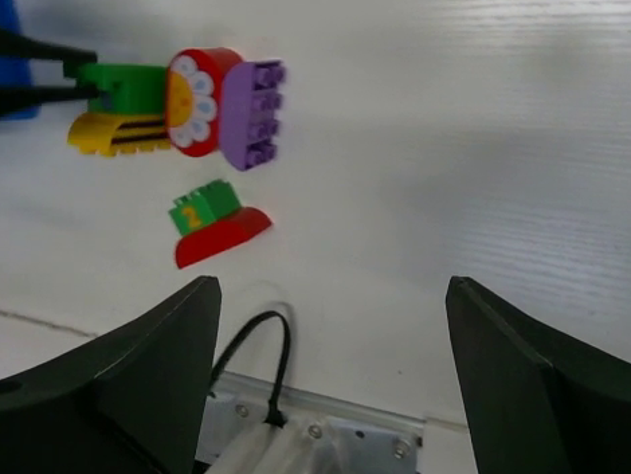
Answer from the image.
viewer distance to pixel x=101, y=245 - 17 inches
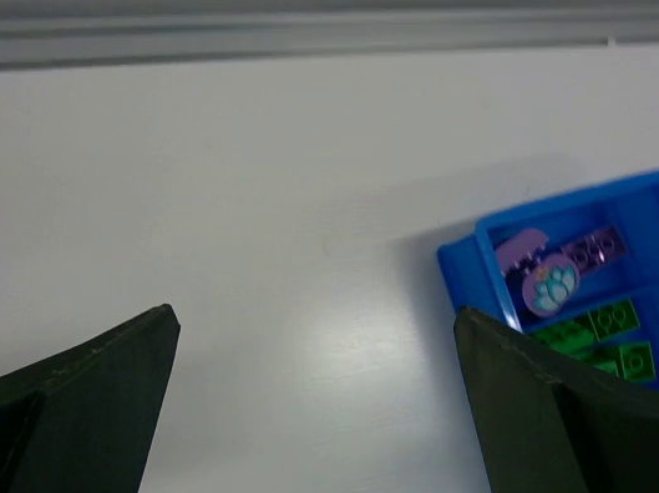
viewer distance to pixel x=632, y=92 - 21 inches
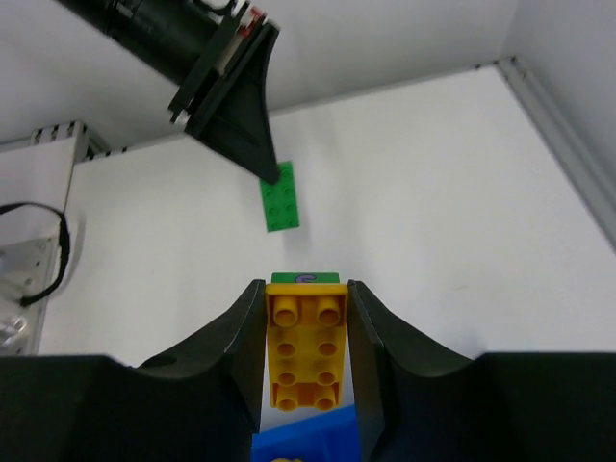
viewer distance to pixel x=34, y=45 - 22 inches
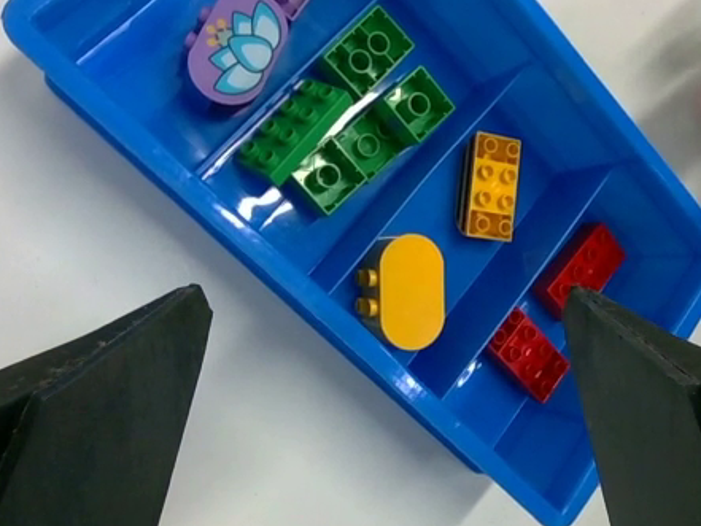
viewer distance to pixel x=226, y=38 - 12 inches
